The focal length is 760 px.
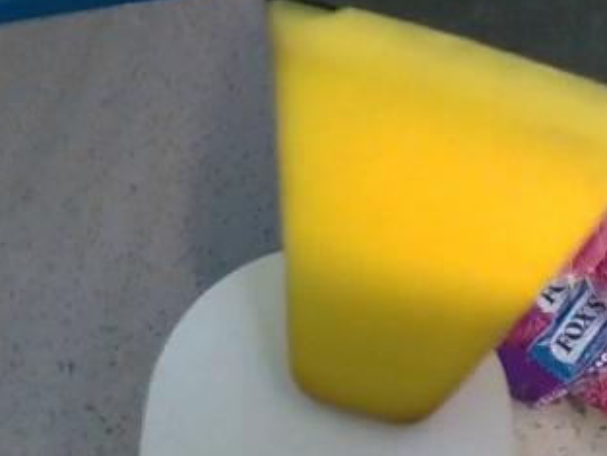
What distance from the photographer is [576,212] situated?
0.062m

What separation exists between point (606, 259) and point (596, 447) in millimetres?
65

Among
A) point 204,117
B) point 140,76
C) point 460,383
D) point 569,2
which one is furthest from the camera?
point 140,76

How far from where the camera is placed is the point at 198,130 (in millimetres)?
433

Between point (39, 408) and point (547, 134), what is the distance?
0.997 ft

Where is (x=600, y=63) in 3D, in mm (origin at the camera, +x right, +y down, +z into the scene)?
(21, -12, 52)

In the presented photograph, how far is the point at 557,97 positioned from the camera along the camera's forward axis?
0.185 ft

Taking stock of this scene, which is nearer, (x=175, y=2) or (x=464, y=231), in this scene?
(x=464, y=231)

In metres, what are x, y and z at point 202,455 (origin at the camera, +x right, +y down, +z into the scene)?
(-0.010, 0.024, 0.078)

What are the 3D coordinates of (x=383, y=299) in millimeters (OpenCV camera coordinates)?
(8, 7, 72)

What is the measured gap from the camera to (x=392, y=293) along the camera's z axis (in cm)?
7.1

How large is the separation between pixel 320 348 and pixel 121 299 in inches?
11.41

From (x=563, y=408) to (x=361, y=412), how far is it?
0.201 meters

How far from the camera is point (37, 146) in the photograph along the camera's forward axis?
0.462 meters

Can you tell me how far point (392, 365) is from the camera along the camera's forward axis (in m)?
0.076

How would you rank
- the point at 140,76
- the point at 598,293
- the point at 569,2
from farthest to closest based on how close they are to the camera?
the point at 140,76
the point at 598,293
the point at 569,2

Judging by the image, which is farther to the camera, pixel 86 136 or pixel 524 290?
pixel 86 136

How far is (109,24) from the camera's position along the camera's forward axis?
54.9cm

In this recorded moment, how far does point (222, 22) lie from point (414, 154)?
0.471 m

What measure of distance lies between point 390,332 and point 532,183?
0.022 m

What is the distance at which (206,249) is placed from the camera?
0.364 meters

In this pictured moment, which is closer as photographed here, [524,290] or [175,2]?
[524,290]

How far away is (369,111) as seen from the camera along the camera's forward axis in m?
0.061
